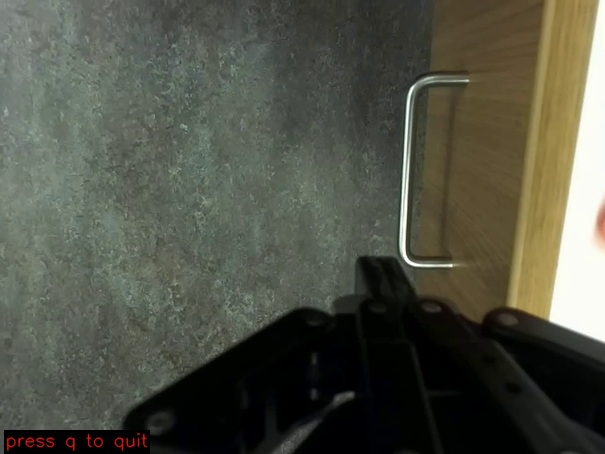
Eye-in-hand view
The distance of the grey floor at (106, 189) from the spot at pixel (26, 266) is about 0.295 meters.
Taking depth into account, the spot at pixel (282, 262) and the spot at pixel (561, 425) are 1.039 meters apart.
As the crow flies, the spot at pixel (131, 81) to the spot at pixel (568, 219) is 0.928 meters.
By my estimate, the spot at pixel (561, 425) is 0.077 meters from the camera.
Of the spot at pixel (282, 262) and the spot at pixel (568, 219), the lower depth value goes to the spot at pixel (568, 219).
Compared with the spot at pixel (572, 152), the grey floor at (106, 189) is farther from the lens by 0.886 meters.
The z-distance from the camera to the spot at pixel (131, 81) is 0.992 meters.
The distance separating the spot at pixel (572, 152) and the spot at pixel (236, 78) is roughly 0.894 meters.
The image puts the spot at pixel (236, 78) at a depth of 0.987 meters.
